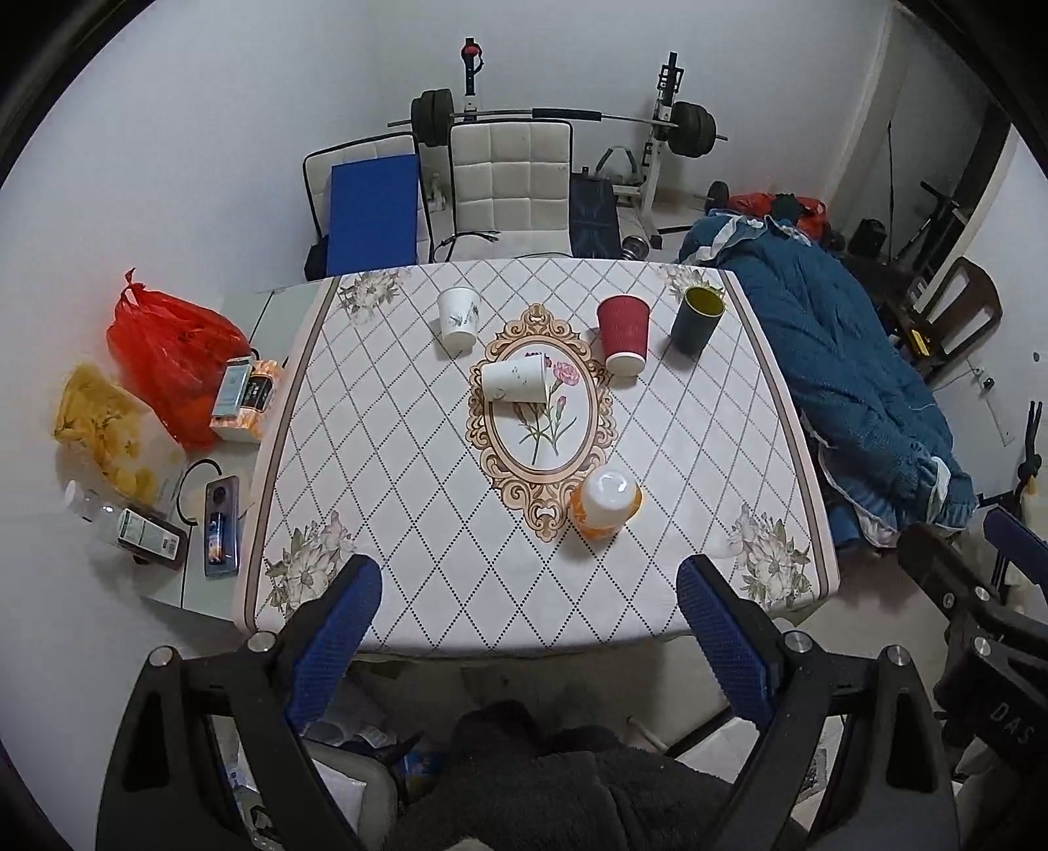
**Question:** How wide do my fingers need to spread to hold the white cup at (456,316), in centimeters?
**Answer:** It measures about 6 cm.

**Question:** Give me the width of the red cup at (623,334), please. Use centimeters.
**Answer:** 7 cm, roughly.

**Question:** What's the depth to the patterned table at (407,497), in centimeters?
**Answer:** It's roughly 51 cm from the lens.

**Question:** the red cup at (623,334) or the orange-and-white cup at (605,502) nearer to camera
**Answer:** Should be the orange-and-white cup.

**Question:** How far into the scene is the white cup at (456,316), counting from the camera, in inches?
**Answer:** 23 in from the camera.

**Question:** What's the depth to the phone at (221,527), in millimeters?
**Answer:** It's about 460 mm away.

